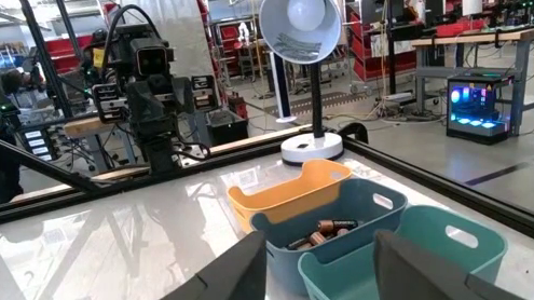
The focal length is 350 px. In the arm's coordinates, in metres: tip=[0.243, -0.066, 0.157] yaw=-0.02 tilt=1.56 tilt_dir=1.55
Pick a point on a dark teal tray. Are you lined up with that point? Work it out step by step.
Dark teal tray: at (324, 229)
Going straight down, the gripper lands: below the image
Offset right in the image: about 0.012 m
Offset up in the image: about 0.275 m
Image right, in the arm's axes = (cos(yaw), sin(yaw)) = (cos(-0.02), sin(-0.02)) = (1.000, -0.020)
Image up, in the arm's axes = (-sin(yaw), cos(yaw)) = (0.020, 1.000)
Move = offset right * image right + offset up * image up = 0.012 * (1.000, -0.020) + 0.275 * (0.020, 1.000) = (0.018, 0.275) m
Target = tip + move = (0.243, -0.066) + (0.018, 0.275) = (0.261, 0.209) m
Length of the move = sqrt(0.018^2 + 0.275^2) = 0.276 m
Lined up (within 0.02 m)? 0.276 >= 0.02, so no
